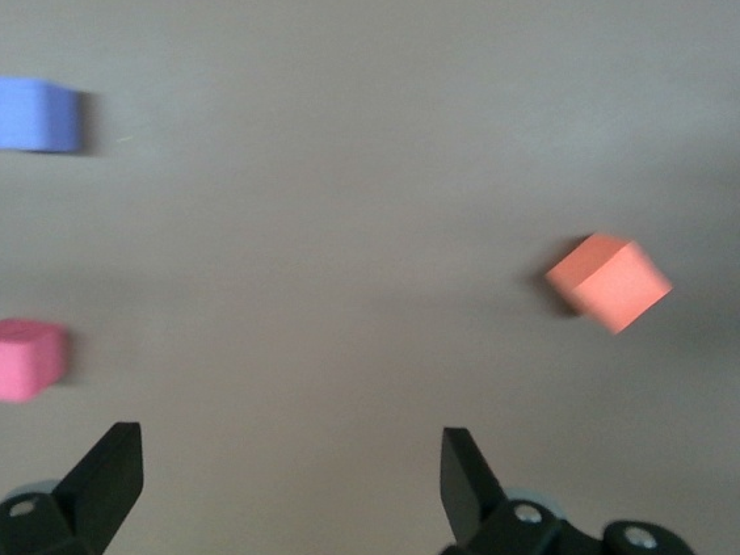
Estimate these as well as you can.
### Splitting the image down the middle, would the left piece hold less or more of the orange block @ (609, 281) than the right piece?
Less.

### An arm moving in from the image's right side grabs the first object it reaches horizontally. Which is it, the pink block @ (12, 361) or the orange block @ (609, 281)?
The orange block.

